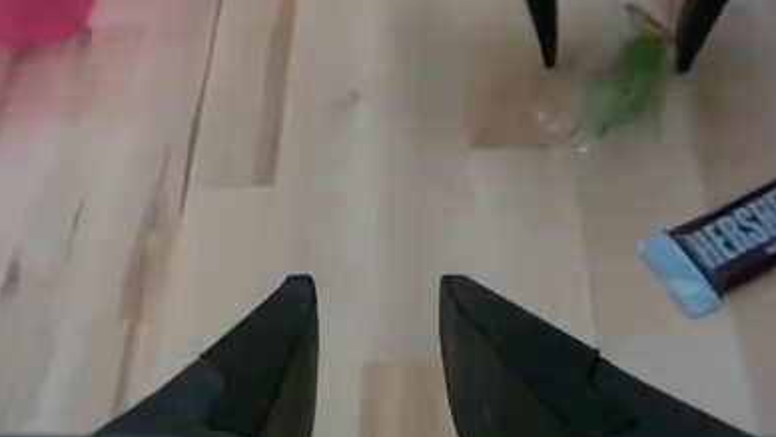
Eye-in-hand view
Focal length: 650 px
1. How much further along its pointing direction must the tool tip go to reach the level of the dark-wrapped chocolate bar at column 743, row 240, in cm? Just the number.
11
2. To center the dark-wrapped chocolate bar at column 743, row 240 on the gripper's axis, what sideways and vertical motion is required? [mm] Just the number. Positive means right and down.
[+141, +41]
